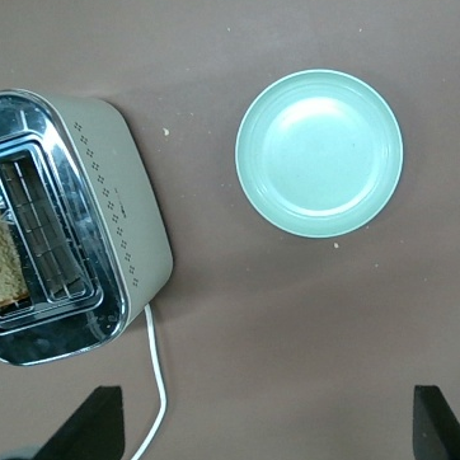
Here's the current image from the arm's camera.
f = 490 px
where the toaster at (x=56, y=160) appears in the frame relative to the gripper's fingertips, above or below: Above
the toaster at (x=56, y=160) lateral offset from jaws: Left 8.1 inches
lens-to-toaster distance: 16.9 inches
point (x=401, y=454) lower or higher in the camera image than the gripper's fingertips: Lower
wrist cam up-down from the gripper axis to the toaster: Up 3.2 inches
